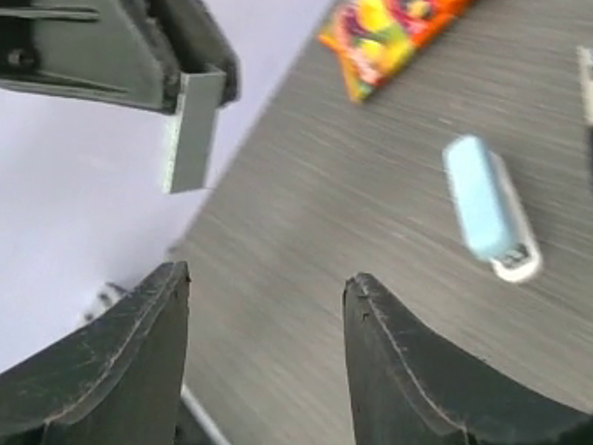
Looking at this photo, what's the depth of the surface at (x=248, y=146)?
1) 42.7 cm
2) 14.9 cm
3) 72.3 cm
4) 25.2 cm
3
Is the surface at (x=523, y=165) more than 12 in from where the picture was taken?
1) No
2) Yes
2
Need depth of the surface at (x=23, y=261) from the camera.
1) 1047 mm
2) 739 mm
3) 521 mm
2
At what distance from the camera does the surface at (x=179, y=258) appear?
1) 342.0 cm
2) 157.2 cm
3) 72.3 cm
3
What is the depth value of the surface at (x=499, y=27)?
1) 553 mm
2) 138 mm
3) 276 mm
1
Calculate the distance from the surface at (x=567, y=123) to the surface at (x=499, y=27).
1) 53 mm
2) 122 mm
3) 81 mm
2
